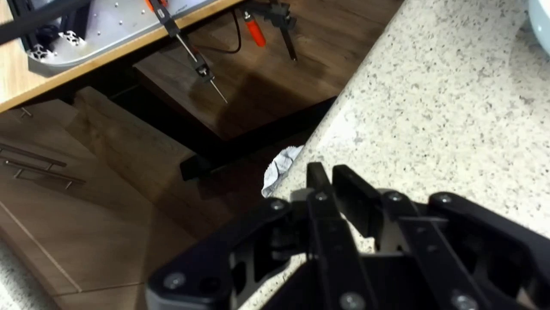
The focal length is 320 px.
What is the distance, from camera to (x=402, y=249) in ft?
0.306

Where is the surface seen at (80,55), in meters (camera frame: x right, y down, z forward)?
(-0.314, -0.160, 0.504)

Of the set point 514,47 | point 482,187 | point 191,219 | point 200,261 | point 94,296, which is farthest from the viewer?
point 191,219

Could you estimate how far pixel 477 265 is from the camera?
104 mm

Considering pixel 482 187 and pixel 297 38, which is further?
pixel 297 38

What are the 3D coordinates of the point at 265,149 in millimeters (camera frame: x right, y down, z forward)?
(-46, -26, 1239)

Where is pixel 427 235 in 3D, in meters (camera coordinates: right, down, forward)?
(0.046, 0.024, 0.096)

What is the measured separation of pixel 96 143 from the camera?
1.435m

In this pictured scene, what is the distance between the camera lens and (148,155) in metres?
1.353

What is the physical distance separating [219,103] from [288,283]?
133.3 centimetres

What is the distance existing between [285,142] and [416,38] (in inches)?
35.24

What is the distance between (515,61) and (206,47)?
1362 millimetres

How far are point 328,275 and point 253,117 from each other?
1255 mm

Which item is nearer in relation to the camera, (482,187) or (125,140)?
(482,187)

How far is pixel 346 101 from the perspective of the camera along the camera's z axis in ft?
1.095

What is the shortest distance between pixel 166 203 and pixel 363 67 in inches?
43.29

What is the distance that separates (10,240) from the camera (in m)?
0.456

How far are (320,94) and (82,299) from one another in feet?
3.453

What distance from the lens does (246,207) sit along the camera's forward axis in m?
1.198

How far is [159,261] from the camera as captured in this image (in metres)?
0.730

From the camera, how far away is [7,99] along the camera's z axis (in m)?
0.520

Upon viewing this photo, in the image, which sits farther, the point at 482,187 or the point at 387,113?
the point at 387,113

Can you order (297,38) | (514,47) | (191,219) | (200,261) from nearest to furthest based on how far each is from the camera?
(200,261)
(514,47)
(191,219)
(297,38)
